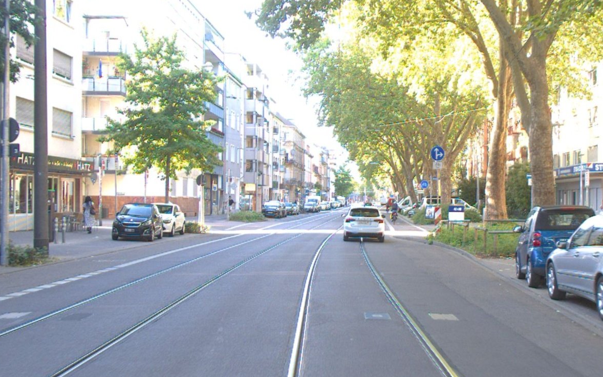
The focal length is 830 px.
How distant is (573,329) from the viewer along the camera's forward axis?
1045 centimetres

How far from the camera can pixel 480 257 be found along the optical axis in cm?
2449

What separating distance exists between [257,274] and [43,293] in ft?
15.7

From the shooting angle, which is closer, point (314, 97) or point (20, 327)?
point (20, 327)

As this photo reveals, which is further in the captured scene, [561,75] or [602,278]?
[561,75]

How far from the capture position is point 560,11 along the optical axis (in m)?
18.6

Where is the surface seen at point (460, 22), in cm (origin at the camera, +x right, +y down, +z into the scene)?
(709, -706, 3651)

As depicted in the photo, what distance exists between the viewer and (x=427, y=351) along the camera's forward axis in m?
8.66

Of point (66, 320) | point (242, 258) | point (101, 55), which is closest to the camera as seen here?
point (66, 320)

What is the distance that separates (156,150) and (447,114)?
106ft

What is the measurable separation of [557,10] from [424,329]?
9.85 metres

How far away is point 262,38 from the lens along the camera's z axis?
27270mm

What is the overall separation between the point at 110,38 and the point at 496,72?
31.8 m

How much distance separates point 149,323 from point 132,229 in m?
23.4

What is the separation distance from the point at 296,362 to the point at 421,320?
10.0ft

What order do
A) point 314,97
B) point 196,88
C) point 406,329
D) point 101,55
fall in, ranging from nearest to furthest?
point 406,329 → point 196,88 → point 101,55 → point 314,97

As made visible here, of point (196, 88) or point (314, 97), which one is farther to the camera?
point (314, 97)

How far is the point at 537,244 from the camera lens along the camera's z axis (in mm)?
15799

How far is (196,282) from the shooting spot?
54.0 ft

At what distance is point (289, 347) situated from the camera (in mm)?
9008

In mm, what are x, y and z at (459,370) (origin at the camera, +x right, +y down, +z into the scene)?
(1473, 1615, 7612)

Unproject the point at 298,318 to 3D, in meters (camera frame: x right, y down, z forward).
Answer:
(-0.04, 1.69, 11.29)

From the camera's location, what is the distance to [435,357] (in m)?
8.34
